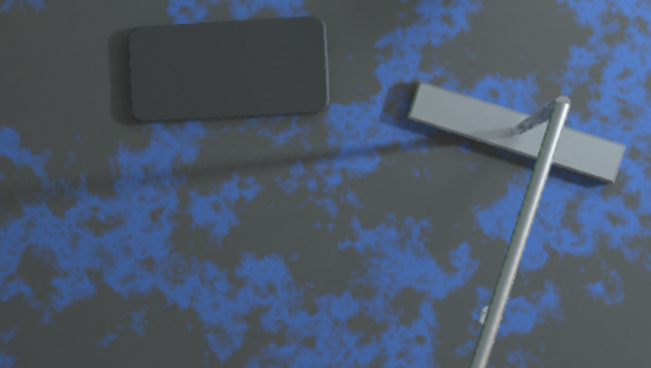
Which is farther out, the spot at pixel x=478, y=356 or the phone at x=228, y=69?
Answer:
The phone at x=228, y=69.
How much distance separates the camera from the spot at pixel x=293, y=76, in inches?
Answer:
32.0 in.
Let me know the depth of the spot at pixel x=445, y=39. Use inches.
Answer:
31.9 in.
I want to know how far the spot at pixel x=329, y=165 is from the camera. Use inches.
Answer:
32.3 in.
